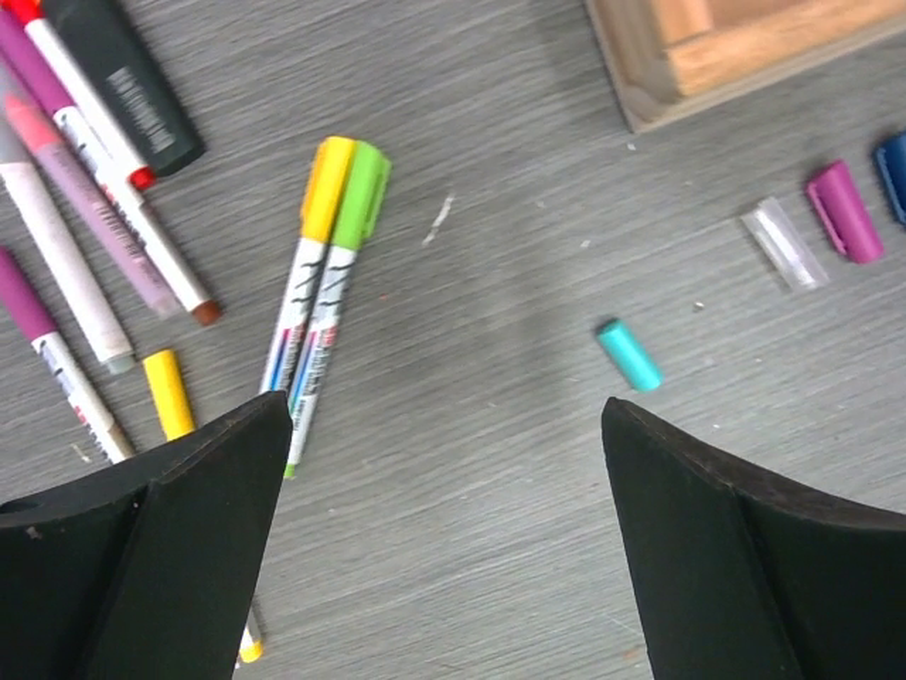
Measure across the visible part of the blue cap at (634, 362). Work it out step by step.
True span ≈ 3.2 cm
Opposite edges: (606, 325), (653, 388)
Span in the image = sqrt((653 - 606)^2 + (388 - 325)^2) = 79 px
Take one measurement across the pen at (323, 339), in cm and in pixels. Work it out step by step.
True span ≈ 14.1 cm
Opposite edges: (287, 477), (375, 148)
Span in the image = sqrt((375 - 287)^2 + (477 - 148)^2) = 341 px
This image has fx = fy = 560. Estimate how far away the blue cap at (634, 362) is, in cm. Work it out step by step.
Depth = focal length * true span / span in the image = 560 * 3.2 / 79 = 22.7 cm
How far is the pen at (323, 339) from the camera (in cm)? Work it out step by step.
Depth = focal length * true span / span in the image = 560 * 14.1 / 341 = 23.2 cm
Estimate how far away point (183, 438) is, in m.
0.105
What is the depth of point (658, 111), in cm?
19.2
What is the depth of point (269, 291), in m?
0.232
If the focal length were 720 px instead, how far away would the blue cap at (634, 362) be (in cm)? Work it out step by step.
Depth = focal length * true span / span in the image = 720 * 3.2 / 79 = 29.2 cm
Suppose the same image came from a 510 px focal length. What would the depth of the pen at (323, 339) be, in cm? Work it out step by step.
Depth = focal length * true span / span in the image = 510 * 14.1 / 341 = 21.1 cm
